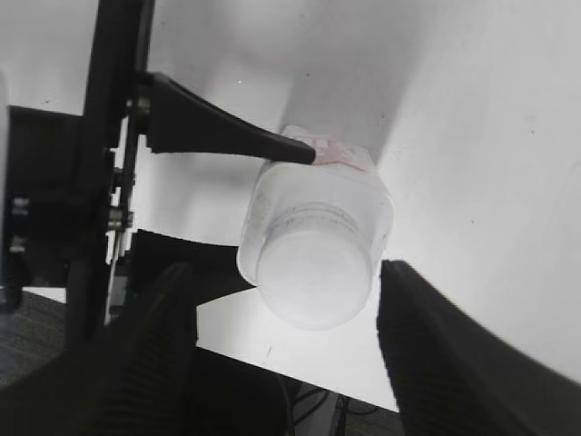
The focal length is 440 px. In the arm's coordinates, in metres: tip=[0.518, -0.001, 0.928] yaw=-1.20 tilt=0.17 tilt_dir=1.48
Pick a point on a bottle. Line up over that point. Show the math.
Bottle: at (318, 204)
Going straight down, the gripper lands at: (298, 252)
Error right in the image: about 0.005 m
Error up in the image: about 0.009 m
Image right, in the arm's axes = (cos(yaw), sin(yaw)) = (cos(-1.20), sin(-1.20)) = (0.362, -0.932)
Image up, in the arm's axes = (-sin(yaw), cos(yaw)) = (0.932, 0.362)
Move = error right * image right + error up * image up = 0.005 * (0.362, -0.932) + 0.009 * (0.932, 0.362) = (0.010, -0.001) m
New position = tip + move = (0.518, -0.001) + (0.010, -0.001) = (0.528, -0.002) m
Length of the move = sqrt(0.010^2 + (-0.001)^2) = 0.010 m
Lined up before moving (within 0.02 m)? 0.010 < 0.02, so yes
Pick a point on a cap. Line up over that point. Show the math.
Cap: at (314, 282)
Going straight down, the gripper lands at: (298, 252)
Error right in the image: about 0.006 m
Error up in the image: about -0.010 m
Image right, in the arm's axes = (cos(yaw), sin(yaw)) = (cos(-1.20), sin(-1.20)) = (0.362, -0.932)
Image up, in the arm's axes = (-sin(yaw), cos(yaw)) = (0.932, 0.362)
Move = error right * image right + error up * image up = 0.006 * (0.362, -0.932) + (-0.010) * (0.932, 0.362) = (-0.007, -0.009) m
New position = tip + move = (0.518, -0.001) + (-0.007, -0.009) = (0.511, -0.010) m
Length of the move = sqrt((-0.007)^2 + (-0.009)^2) = 0.011 m
Lined up before moving (within 0.02 m)? 0.011 < 0.02, so yes
